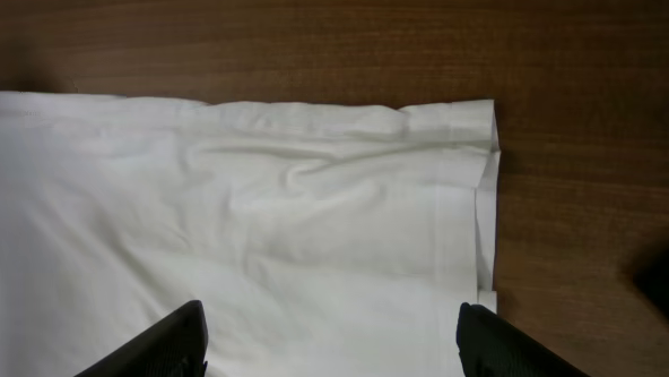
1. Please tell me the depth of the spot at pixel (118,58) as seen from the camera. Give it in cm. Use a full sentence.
The estimated depth of the spot at pixel (118,58) from the camera is 32.6cm.
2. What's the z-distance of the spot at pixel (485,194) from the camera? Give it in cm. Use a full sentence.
The range from the camera to the spot at pixel (485,194) is 23.1cm.
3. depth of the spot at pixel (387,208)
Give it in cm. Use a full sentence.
Relative to the camera, the spot at pixel (387,208) sits at a depth of 24.5cm.
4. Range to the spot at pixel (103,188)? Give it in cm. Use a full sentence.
The depth of the spot at pixel (103,188) is 31.1cm.
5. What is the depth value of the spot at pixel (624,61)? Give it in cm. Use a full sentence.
Seen from the camera, the spot at pixel (624,61) lies at a depth of 21.9cm.
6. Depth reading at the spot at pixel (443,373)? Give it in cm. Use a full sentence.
The camera sees the spot at pixel (443,373) at a depth of 22.3cm.
